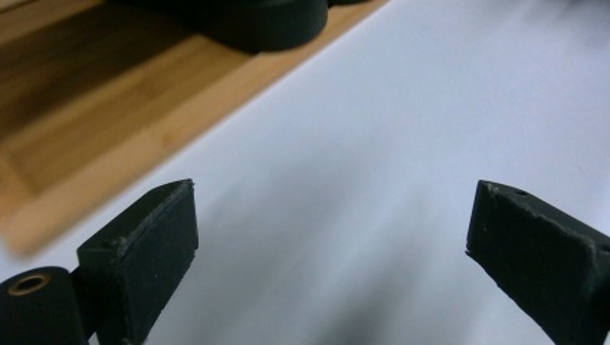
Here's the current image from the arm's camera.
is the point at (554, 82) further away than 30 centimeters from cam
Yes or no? No
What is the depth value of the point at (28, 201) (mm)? Approximately 148 millimeters
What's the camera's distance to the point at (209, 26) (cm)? Approximately 22.2 centimeters
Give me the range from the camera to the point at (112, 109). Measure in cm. Approximately 18.9 centimeters
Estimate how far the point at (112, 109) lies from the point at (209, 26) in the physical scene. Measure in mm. Approximately 89 millimeters
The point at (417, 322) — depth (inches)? Approximately 5.2 inches
